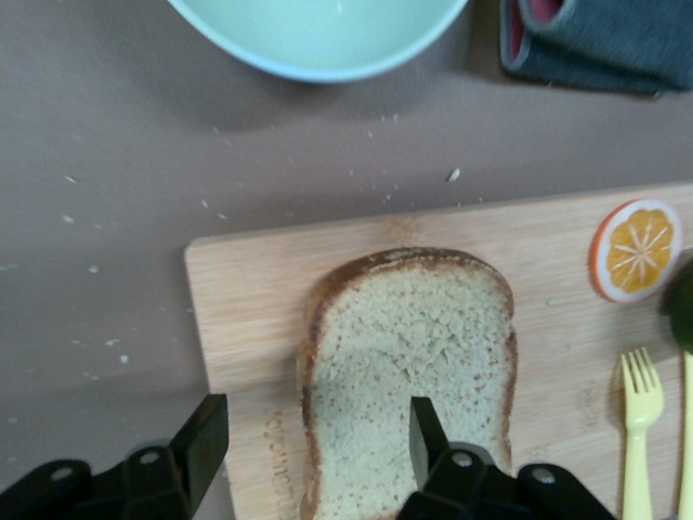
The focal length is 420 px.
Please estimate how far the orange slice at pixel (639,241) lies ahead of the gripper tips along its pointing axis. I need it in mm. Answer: 68 millimetres
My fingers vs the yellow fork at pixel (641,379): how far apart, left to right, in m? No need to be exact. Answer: 0.18 metres right
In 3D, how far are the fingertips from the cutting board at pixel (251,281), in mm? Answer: 66 millimetres
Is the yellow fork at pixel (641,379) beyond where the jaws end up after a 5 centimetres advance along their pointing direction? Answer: yes
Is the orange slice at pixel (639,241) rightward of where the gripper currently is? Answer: yes
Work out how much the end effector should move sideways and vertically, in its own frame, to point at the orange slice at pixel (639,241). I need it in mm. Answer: 169 millimetres right and 63 millimetres up
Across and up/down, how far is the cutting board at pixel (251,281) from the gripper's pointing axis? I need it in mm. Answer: 33 millimetres left and 48 millimetres up
